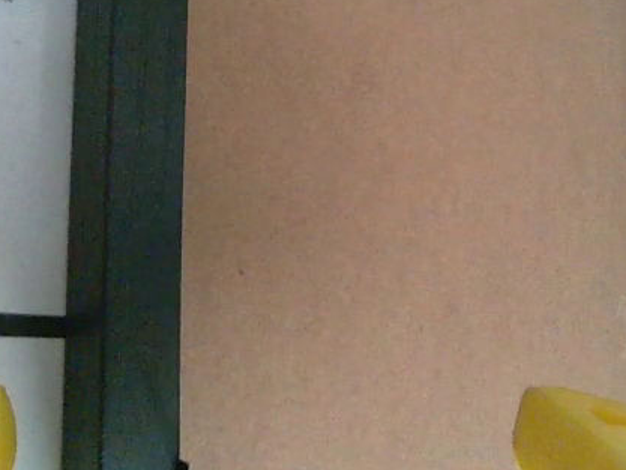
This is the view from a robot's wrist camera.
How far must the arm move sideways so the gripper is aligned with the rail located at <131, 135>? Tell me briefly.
23 millimetres to the left.

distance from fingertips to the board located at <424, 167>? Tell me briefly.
About 103 millimetres straight-line.

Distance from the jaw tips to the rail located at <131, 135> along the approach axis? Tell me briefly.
30 millimetres from the fingertips.

